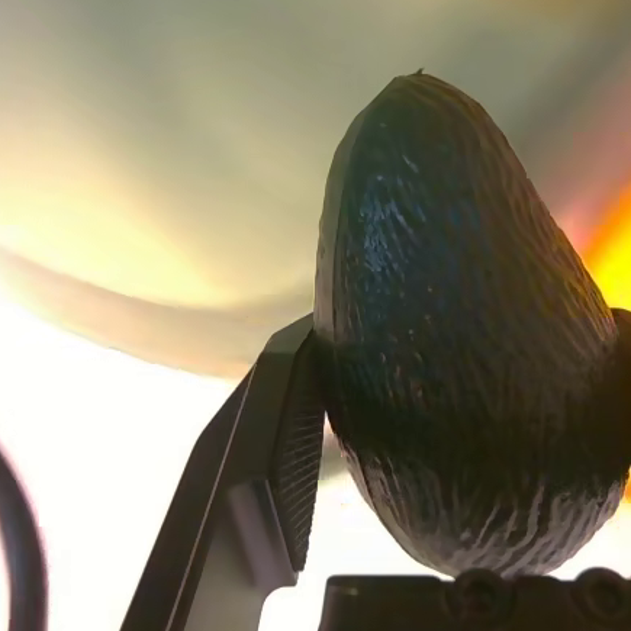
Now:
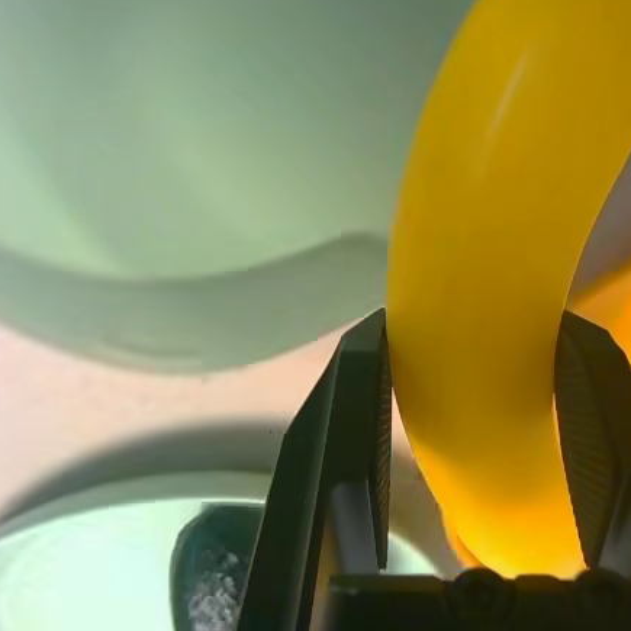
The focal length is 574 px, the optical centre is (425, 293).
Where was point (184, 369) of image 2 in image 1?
hidden
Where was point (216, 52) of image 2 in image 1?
[295, 121]
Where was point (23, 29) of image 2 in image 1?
[153, 147]
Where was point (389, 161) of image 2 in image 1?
hidden
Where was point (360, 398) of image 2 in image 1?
on the gripper
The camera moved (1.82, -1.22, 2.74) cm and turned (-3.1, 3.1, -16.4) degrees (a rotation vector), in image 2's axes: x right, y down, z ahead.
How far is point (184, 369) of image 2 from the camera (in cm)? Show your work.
Match in image 1: hidden, so can't triangulate
Depth by eye ≈ 17.1 cm
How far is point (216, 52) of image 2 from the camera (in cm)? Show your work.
Match in image 1: (295, 121)
Lens distortion: small
With the camera's turn undone = (295, 121) rotated by (3.1, -3.1, 16.4) degrees = (320, 49)
Shift in x = 320 - 216 = 104 px
Pixels from centre = 320 - 425 = -105 px
Depth = (focal length * move right - pixels from centre * move ahead) / shift = (574 * 1.82 - (-105) * 2.74) / 104 = (1044.68 - (-287.7)) / 104 = 1332.38 / 104 = 12.8 cm
